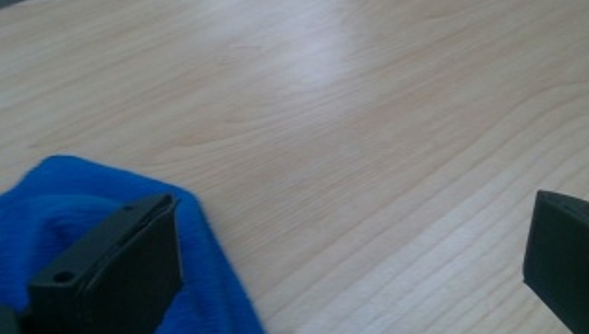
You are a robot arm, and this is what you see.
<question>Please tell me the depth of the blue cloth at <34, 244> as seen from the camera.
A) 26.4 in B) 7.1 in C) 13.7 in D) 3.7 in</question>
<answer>B)</answer>
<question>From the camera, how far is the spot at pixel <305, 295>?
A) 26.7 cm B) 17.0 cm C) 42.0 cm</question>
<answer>B)</answer>
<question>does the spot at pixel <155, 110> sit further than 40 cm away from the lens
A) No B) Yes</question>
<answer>A)</answer>
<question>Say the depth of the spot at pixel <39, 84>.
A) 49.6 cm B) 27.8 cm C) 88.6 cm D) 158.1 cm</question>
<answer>B)</answer>
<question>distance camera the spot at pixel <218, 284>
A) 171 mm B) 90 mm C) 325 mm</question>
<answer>A)</answer>
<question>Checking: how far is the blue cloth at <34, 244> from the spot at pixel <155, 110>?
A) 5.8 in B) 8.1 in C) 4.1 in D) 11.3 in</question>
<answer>C)</answer>
